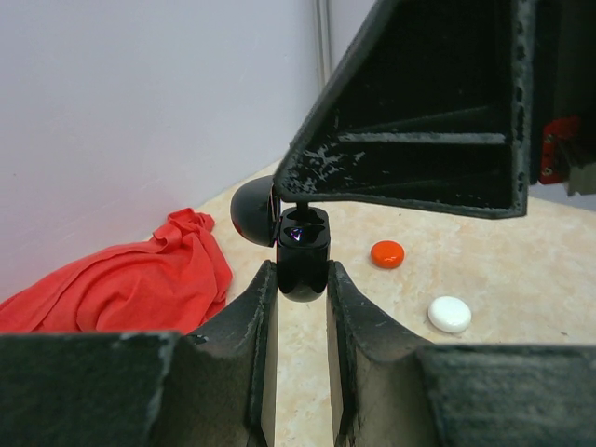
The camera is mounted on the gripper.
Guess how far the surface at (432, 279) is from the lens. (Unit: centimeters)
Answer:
Around 50.5 centimeters
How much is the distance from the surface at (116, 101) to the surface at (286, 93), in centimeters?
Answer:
Around 37.4 centimeters
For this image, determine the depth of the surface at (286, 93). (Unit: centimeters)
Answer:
Around 81.0 centimeters
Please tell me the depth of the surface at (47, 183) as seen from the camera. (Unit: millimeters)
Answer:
Around 517 millimeters
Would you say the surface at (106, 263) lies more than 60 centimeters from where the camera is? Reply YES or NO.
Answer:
NO
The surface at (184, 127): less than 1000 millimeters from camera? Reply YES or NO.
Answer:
YES
